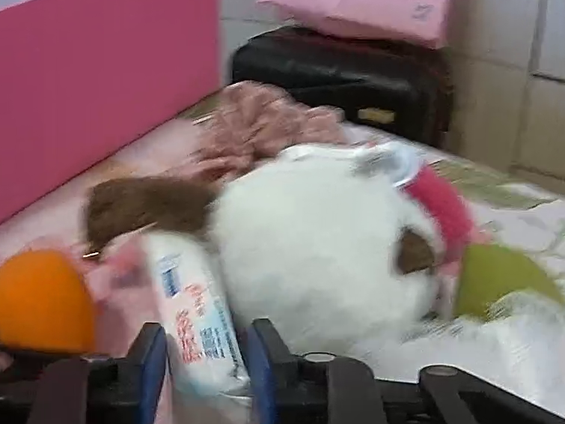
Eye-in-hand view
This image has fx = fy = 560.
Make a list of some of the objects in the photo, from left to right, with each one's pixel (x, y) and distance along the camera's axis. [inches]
1. pink scrunchie: [251, 123]; 10.8 in
2. black suitcase: [405, 91]; 30.4 in

